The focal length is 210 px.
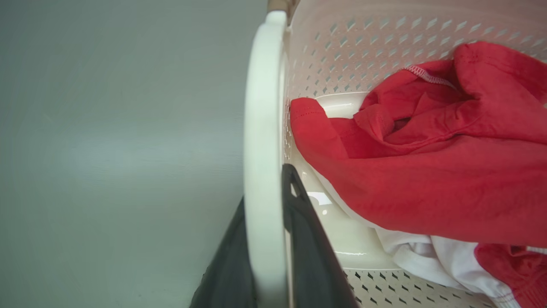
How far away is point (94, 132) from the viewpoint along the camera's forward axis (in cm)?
28.5

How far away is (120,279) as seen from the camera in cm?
27.0

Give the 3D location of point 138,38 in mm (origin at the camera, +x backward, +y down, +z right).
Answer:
(-301, -188, -204)

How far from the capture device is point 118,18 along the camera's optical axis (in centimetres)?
31.0

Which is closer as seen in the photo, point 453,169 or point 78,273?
point 453,169

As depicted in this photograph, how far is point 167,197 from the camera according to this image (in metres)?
0.280

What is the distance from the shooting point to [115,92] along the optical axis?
0.960 feet

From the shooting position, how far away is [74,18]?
1.022 ft

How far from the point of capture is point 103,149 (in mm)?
278

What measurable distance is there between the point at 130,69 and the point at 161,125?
4.04 inches

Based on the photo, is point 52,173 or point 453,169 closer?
point 453,169

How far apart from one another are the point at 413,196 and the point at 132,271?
33.9 centimetres

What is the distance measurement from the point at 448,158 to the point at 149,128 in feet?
1.082

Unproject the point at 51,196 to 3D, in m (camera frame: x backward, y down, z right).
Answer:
(-0.278, 0.045, -0.317)

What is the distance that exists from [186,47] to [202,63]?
3.9 centimetres

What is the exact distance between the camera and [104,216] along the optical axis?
10.98 inches

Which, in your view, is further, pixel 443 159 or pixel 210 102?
pixel 210 102
